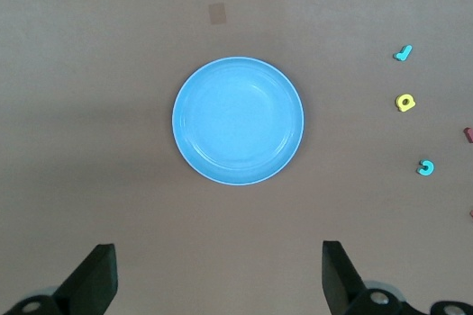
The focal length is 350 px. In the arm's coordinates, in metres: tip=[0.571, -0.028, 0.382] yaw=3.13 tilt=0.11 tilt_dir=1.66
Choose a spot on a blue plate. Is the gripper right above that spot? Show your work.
Blue plate: at (237, 112)
Where the gripper would land: (233, 111)
Gap right in the picture: about 0.006 m
Gap up in the picture: about -0.003 m
Picture right, in the arm's axes = (cos(yaw), sin(yaw)) = (cos(3.13), sin(3.13)) = (-1.000, 0.012)
Picture up, in the arm's axes = (-sin(yaw), cos(yaw)) = (-0.012, -1.000)
Move = gap right * picture right + gap up * picture up = 0.006 * (-1.000, 0.012) + (-0.003) * (-0.012, -1.000) = (-0.006, 0.003) m
New position = tip + move = (0.571, -0.028) + (-0.006, 0.003) = (0.565, -0.025) m
Distance to move = sqrt((-0.006)^2 + 0.003^2) = 0.007 m
Lined up (within 0.02 m)? 0.007 < 0.02, so yes
